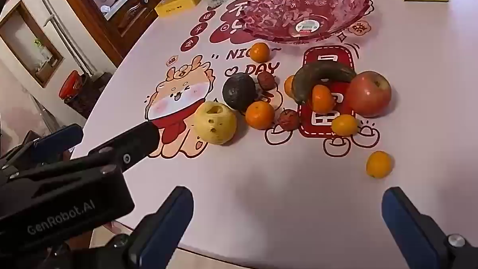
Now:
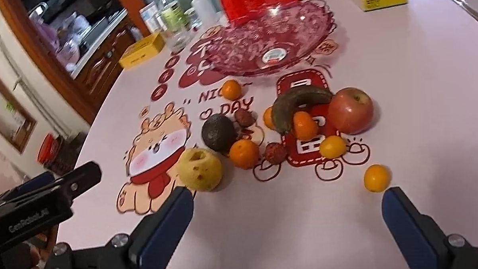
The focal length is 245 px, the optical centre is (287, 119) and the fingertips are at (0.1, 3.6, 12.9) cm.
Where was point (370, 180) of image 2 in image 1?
[372, 165]
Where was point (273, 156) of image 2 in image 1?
[286, 122]
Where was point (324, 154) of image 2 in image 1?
[335, 130]
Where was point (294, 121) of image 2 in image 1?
[312, 93]
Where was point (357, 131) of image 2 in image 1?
[371, 115]
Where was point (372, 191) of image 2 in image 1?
[373, 176]
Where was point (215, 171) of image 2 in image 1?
[229, 127]
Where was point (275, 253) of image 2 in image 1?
[272, 216]
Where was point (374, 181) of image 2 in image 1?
[376, 167]
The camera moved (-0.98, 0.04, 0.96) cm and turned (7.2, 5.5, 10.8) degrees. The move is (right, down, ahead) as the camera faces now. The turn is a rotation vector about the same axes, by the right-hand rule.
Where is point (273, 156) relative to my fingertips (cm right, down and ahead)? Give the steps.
Same point in image 1: (286, 122)
Lens distortion: small
Corrected for the turn = (286, 122) rotated by (-7.2, -5.5, -10.8) degrees = (266, 155)
Disparity in x = 266 - 273 = -7 px, too small to triangulate
Estimated depth: about 34.6 cm
Right of the camera = (x - centre x) * depth / focal length = (273 - 287) * 34.6 / 245 = -2.0 cm
Down from the camera = (y - centre y) * depth / focal length = (156 - 119) * 34.6 / 245 = 5.2 cm
Offset = (right, down, depth) - fingertips = (-2.0, 5.2, 34.6) - (0.1, 3.6, 12.9) = (-2.1, 1.6, 21.7) cm
Between the fingers? no
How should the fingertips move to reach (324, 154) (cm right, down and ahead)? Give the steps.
Same point in image 1: (335, 130)
Lens distortion: small
Corrected for the turn = (335, 130) rotated by (-7.2, -5.5, -10.8) degrees = (316, 154)
Disparity in x = 316 - 324 = -8 px, too small to triangulate
Estimated depth: about 33.2 cm
Right of the camera = (x - centre x) * depth / focal length = (324 - 287) * 33.2 / 245 = 5.0 cm
Down from the camera = (y - centre y) * depth / focal length = (154 - 119) * 33.2 / 245 = 4.7 cm
Offset = (right, down, depth) - fingertips = (5.0, 4.7, 33.2) - (0.1, 3.6, 12.9) = (4.9, 1.1, 20.3) cm
Between the fingers? no
